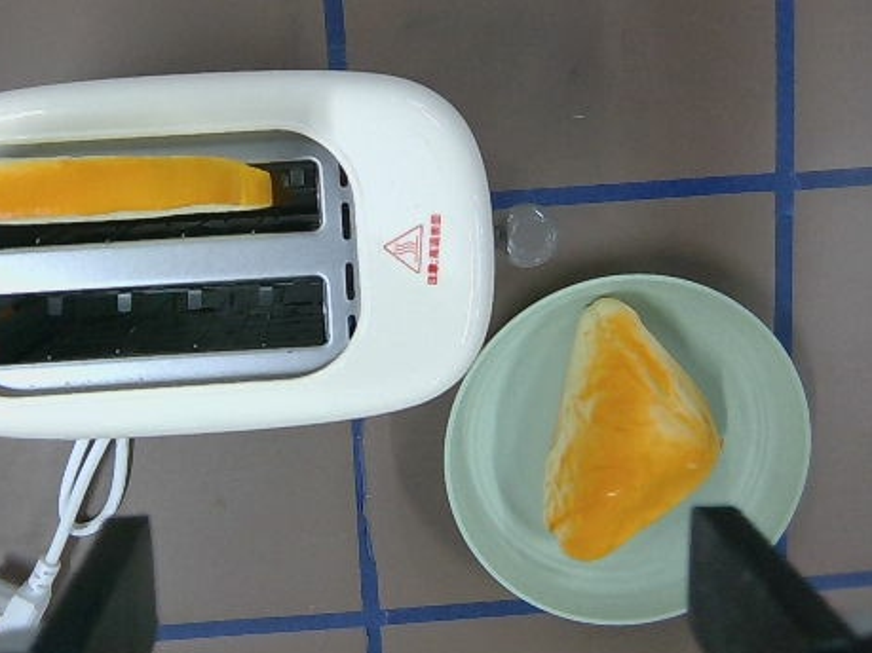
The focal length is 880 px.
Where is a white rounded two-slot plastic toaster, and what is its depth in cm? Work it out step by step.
Pixel: (331, 304)
Opposite edges: (173, 75), (196, 432)
Size in the image = √((196 − 173)² + (432 − 75)²) = 358 px
Physical size ≈ 12.8 cm
Distance from the camera = focal length × physical size ÷ size in the image = 880 × 12.8 ÷ 358 = 31.5 cm
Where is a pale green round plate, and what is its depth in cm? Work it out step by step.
Pixel: (504, 414)
Opposite edges: (477, 557), (770, 334)
Size in the image = √((770 − 477)² + (557 − 334)²) = 368 px
Physical size ≈ 19.8 cm
Distance from the camera = focal length × physical size ÷ size in the image = 880 × 19.8 ÷ 368 = 47.3 cm
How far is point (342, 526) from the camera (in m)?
0.50
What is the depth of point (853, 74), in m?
0.47
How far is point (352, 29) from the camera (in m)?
0.46
